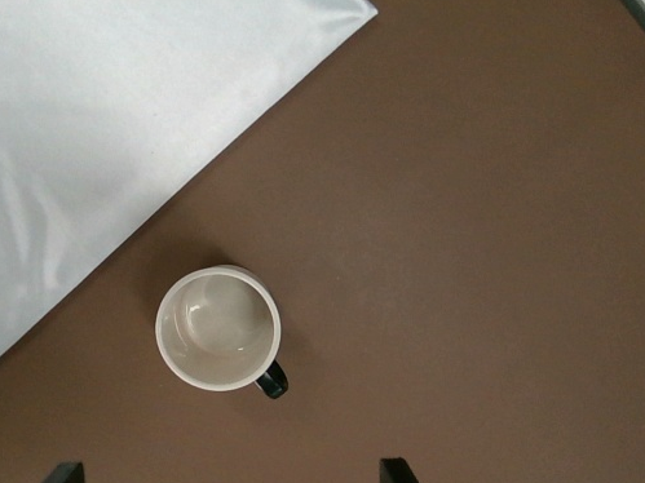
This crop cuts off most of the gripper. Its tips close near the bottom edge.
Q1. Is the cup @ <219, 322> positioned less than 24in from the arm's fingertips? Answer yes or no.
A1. yes

